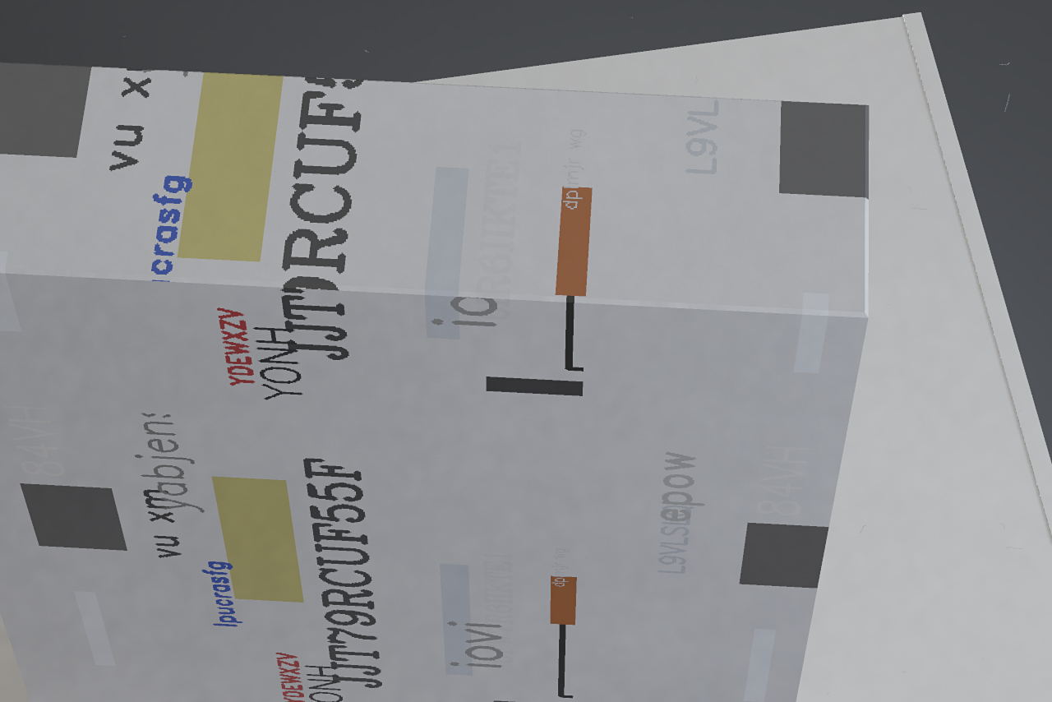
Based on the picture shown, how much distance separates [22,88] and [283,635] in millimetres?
179

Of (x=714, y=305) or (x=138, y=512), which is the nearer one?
(x=714, y=305)

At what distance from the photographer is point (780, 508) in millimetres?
674

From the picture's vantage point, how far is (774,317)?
604 mm

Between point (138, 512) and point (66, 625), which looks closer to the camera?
point (138, 512)

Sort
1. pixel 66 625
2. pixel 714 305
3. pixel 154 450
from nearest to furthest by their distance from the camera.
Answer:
pixel 714 305 → pixel 154 450 → pixel 66 625

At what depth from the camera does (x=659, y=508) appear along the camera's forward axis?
67.7 centimetres

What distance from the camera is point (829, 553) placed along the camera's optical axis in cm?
90.1

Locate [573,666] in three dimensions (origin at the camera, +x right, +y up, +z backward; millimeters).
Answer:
(12, -79, -753)

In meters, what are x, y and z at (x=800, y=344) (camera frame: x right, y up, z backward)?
(0.056, 0.001, -0.612)

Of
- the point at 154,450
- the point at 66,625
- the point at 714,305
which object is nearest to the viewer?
the point at 714,305

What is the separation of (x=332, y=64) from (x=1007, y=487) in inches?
24.04

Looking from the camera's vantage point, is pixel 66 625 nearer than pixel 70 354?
No

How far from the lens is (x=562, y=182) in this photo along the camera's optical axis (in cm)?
61.7

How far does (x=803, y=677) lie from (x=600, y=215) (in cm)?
30.2

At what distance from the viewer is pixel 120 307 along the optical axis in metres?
0.616

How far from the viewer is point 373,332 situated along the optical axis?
618mm

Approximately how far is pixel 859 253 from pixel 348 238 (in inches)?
4.10

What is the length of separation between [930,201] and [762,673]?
0.261 metres

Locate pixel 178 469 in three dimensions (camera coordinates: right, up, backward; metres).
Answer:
(-0.078, -0.027, -0.676)

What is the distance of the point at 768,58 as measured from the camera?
0.995 metres

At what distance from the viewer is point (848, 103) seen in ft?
3.233

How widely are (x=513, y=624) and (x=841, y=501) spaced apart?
20.3 centimetres
